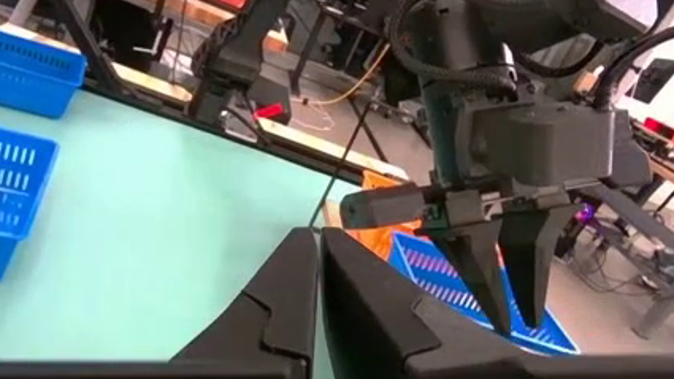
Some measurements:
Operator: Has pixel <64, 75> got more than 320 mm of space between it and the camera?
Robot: Yes.
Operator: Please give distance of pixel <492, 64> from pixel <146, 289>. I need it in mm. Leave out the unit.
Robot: 312
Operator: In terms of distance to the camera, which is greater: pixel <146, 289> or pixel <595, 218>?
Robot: pixel <595, 218>
